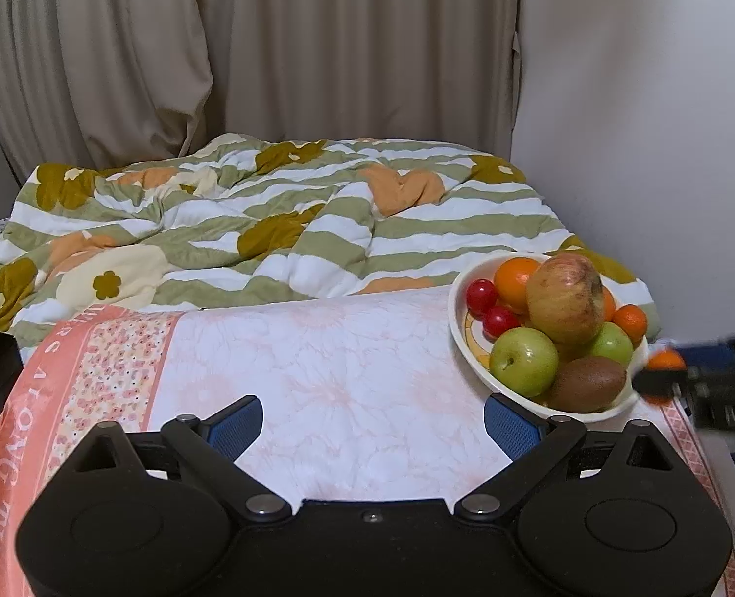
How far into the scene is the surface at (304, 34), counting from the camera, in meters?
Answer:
Close to 1.019 m.
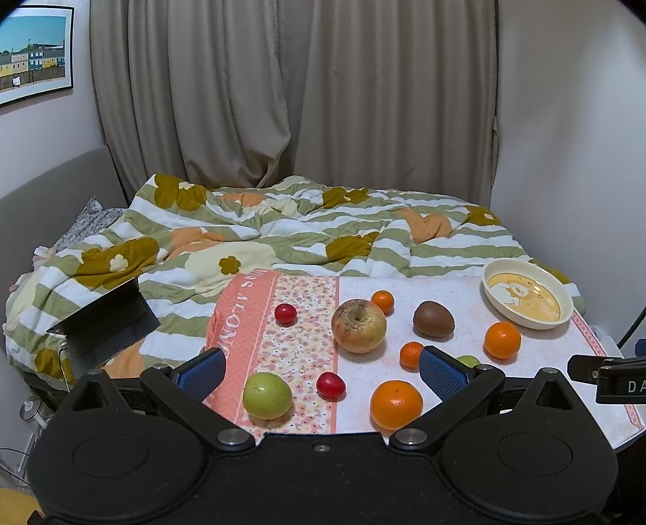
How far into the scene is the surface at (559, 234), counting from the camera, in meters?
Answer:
Close to 0.906 m.
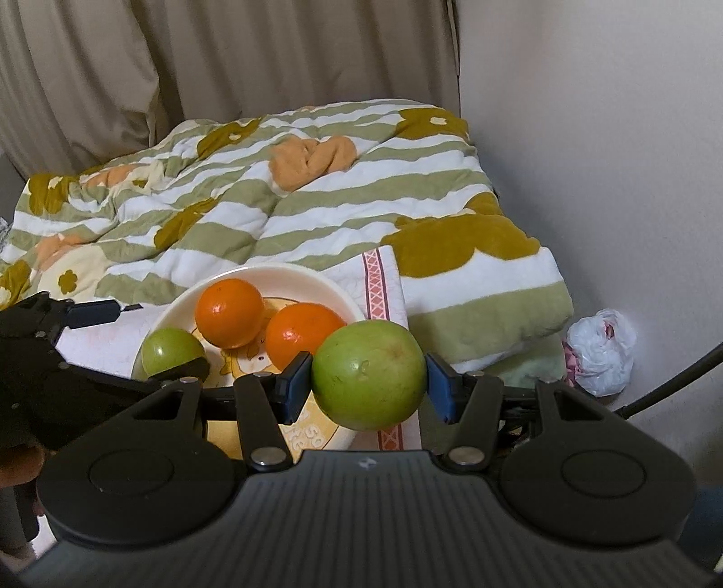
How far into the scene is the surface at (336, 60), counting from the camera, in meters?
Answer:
Close to 1.073 m.
